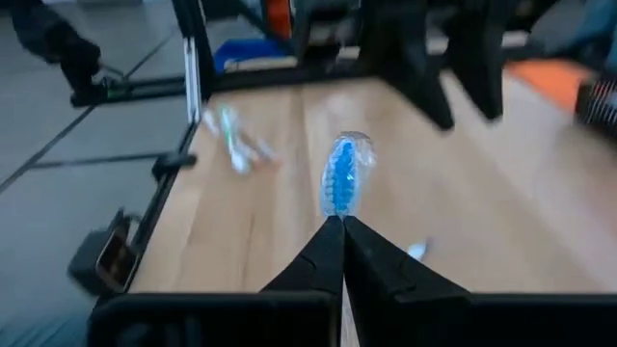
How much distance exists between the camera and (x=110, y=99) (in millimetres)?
630

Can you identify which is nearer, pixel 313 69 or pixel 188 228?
pixel 188 228

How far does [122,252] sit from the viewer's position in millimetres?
297

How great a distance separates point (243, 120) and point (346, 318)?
14.95 inches

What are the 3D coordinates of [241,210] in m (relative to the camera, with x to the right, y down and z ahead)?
(-0.080, 0.042, 0.366)

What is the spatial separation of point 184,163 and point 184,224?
11.8 cm

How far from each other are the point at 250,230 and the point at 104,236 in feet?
0.45

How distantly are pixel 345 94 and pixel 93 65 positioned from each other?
500 mm

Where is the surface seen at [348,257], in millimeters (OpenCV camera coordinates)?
(11, 23, 87)

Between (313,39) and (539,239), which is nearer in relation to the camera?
(313,39)

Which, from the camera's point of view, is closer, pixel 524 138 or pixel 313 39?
pixel 313 39

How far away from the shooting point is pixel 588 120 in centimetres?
43.1

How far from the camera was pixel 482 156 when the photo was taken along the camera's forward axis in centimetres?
40.8

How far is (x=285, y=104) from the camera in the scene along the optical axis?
568 mm

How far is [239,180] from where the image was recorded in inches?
16.14

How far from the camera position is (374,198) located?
1.194 ft

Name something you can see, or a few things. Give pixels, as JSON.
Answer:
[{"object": "blue toothbrush", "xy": [339, 211]}, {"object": "clear wrapper", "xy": [344, 178]}]

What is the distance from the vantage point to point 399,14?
0.18m
